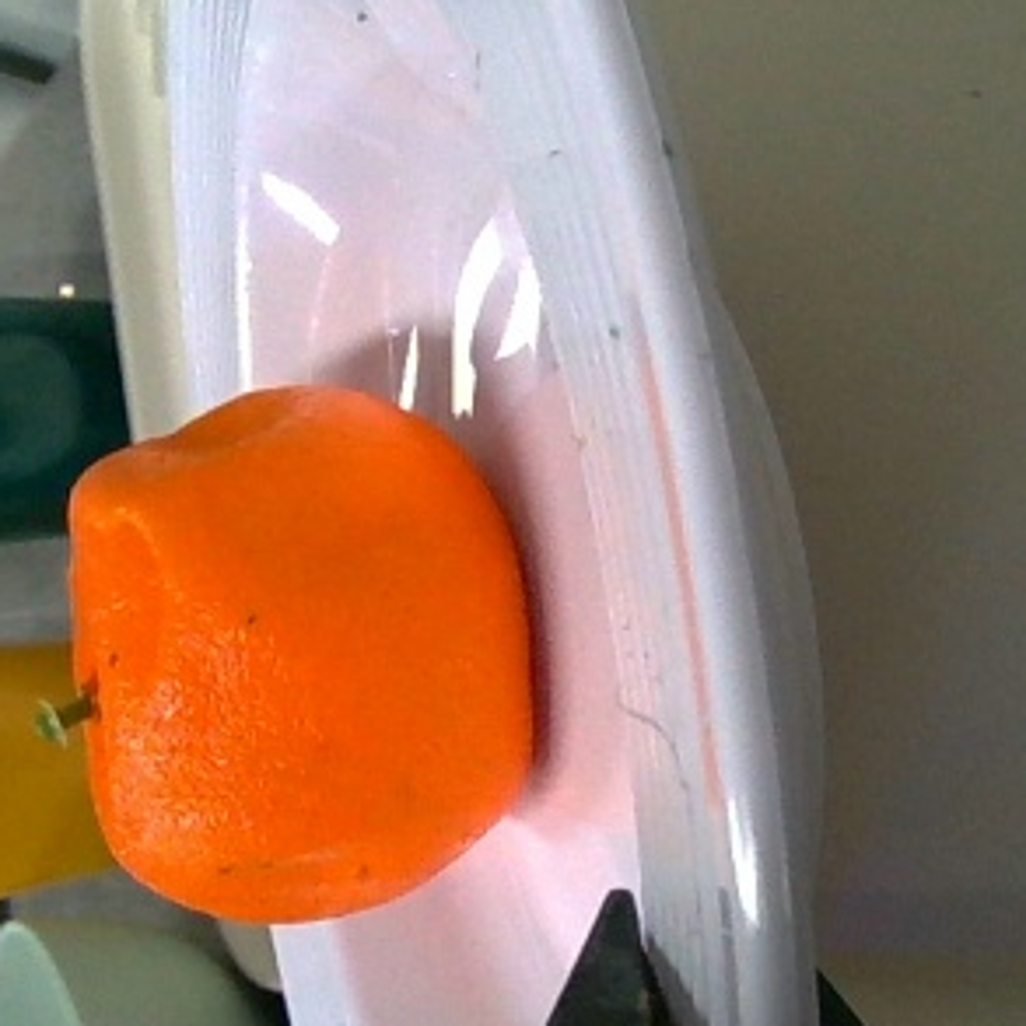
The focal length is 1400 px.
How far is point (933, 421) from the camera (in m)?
0.15
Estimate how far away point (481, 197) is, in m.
0.17
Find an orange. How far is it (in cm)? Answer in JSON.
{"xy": [299, 604], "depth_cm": 15.4}
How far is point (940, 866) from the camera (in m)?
0.16
